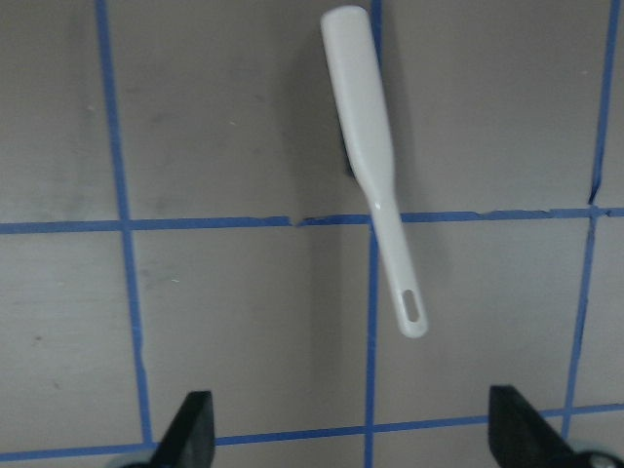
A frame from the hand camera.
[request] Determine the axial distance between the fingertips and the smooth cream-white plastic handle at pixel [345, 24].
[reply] ~220mm
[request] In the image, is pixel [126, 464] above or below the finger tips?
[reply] Below
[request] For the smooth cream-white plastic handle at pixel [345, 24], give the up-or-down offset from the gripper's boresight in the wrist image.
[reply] Up by 203mm
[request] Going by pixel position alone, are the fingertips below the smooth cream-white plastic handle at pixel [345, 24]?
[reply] Yes
